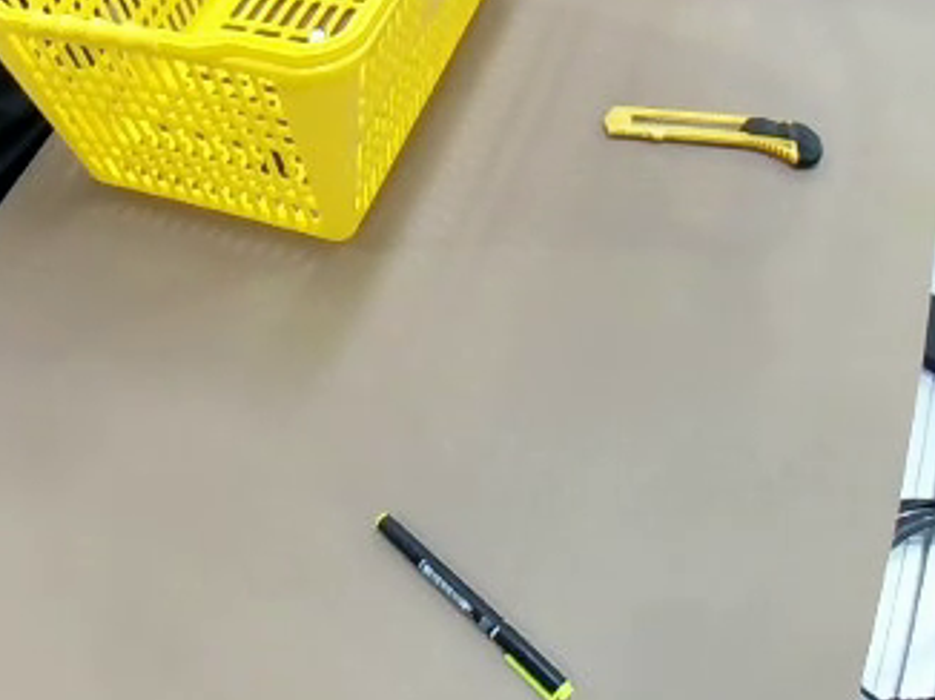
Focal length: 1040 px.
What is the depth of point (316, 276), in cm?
61.3
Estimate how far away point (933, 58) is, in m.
0.667
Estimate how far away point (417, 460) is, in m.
0.557
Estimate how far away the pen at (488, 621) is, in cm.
53.2
